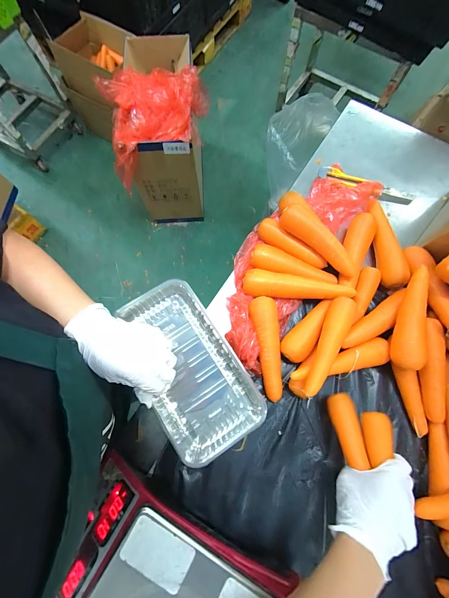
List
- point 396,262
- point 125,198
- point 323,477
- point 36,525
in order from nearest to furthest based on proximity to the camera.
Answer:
point 36,525
point 323,477
point 396,262
point 125,198

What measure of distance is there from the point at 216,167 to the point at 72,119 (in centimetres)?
88.4

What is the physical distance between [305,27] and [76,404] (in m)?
1.952

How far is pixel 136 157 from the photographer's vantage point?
0.975m

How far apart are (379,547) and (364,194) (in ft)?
1.807

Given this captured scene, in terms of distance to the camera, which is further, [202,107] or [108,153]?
[108,153]

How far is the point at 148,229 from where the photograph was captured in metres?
1.424

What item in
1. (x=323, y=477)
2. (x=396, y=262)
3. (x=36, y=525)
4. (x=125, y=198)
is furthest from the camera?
(x=125, y=198)

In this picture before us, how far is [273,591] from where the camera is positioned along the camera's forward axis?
313mm

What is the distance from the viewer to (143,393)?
33.5 centimetres

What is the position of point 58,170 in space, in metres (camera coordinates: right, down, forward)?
(-0.994, -0.771, 1.534)

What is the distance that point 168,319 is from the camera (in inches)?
15.62

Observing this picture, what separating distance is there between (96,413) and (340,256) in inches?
17.53

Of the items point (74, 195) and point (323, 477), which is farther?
point (74, 195)

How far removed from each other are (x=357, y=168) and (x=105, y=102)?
1.342 metres

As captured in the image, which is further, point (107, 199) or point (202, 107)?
point (107, 199)

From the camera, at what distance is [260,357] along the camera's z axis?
44.3 centimetres

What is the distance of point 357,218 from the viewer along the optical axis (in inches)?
19.70

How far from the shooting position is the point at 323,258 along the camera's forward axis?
1.590 feet

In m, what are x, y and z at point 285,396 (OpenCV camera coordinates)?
(0.109, 0.174, 0.456)

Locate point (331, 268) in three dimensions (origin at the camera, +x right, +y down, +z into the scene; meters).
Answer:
(0.206, -0.059, 0.494)

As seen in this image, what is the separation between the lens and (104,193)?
1.475 metres

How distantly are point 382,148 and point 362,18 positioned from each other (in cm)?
83.6
